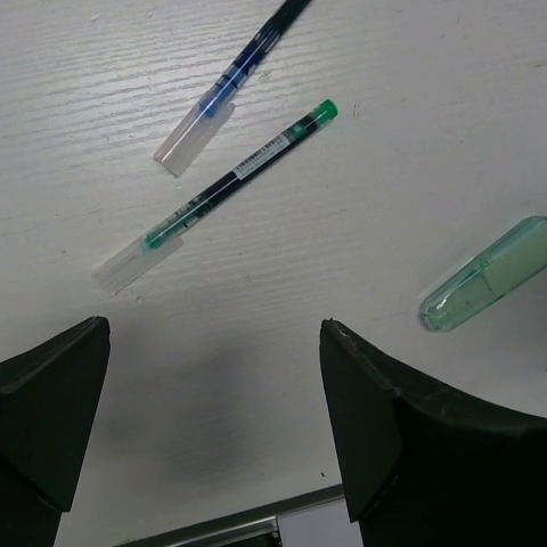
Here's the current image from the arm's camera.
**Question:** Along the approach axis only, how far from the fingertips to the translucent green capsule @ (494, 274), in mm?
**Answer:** 71 mm

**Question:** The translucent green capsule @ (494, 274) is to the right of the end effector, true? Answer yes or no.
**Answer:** yes

